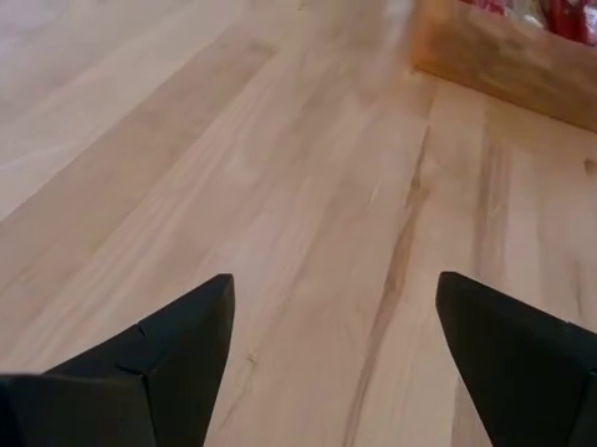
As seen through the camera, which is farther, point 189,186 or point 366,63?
point 366,63

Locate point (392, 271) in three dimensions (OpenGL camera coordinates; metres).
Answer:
(0.054, -0.028, -0.232)

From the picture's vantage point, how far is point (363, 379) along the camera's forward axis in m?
0.190

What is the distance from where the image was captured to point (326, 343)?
0.646 feet

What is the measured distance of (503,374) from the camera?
76 mm

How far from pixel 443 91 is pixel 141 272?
1.013ft

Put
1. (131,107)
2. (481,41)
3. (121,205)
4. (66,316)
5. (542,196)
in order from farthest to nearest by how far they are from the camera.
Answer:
(481,41)
(542,196)
(131,107)
(121,205)
(66,316)

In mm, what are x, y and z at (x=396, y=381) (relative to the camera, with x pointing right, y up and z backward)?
(47, -76, -193)

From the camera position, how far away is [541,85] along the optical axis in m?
0.364

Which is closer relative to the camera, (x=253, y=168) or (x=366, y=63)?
(x=253, y=168)

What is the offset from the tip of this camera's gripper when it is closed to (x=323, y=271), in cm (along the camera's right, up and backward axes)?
(0.4, -0.6, -11.3)

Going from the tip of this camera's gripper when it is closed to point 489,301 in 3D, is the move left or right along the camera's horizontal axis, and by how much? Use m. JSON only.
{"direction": "right", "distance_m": 0.030}

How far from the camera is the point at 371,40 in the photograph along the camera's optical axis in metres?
0.401

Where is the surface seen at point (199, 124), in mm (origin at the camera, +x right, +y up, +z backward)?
(-66, 66, -271)

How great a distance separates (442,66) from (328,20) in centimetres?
12.3

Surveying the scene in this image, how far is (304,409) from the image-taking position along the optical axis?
0.578ft

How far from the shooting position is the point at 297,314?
0.203 metres

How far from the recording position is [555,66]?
1.147 ft

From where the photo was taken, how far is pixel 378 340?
8.01 inches

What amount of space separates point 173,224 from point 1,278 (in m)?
0.081

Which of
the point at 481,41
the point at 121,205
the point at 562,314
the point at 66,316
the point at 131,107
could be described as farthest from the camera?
the point at 481,41

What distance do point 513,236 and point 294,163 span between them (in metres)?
0.157

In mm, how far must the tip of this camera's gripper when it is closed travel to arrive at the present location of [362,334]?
104

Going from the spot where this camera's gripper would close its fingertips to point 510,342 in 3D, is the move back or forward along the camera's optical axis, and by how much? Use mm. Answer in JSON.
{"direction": "back", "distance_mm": 36}

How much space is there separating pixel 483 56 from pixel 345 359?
0.305m

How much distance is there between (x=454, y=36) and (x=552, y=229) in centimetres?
18.5

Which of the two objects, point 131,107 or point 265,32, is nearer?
point 131,107
